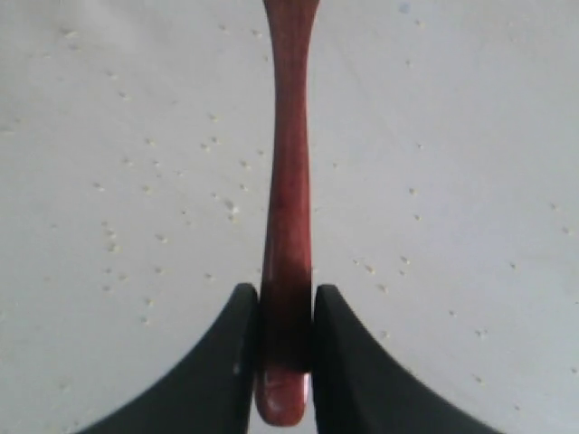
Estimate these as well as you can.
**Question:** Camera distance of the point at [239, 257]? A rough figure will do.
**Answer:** 19 cm

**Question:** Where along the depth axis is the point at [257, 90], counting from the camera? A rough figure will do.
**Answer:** 19 cm

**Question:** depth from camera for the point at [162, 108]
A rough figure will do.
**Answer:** 18 cm

